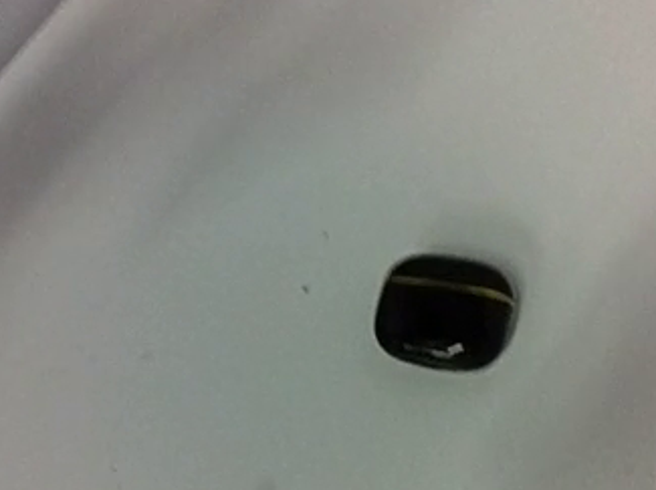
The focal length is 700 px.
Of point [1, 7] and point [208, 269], point [1, 7] is higher.
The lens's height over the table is 26.8 centimeters.
